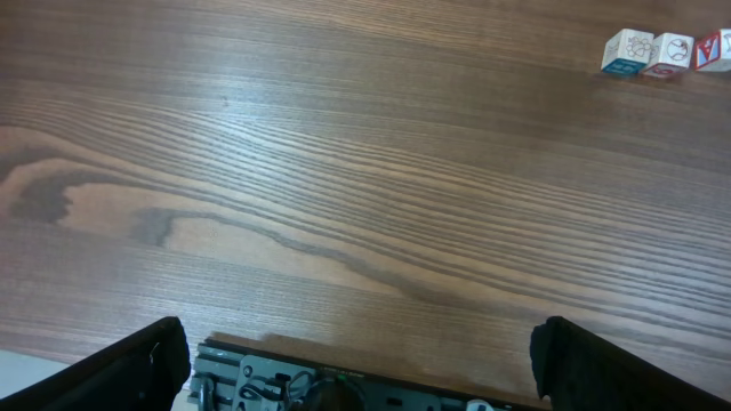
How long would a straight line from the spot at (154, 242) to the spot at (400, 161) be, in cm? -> It comes to 27.8 centimetres.
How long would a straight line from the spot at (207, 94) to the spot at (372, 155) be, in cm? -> It comes to 19.4 centimetres.
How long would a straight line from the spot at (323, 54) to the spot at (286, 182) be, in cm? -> It comes to 14.4 centimetres.
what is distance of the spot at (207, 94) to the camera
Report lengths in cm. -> It's 40.3 centimetres away.
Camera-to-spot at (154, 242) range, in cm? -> Somewhere near 39.8 centimetres.
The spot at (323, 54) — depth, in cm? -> It's about 40.0 centimetres away.
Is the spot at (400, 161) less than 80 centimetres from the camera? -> Yep
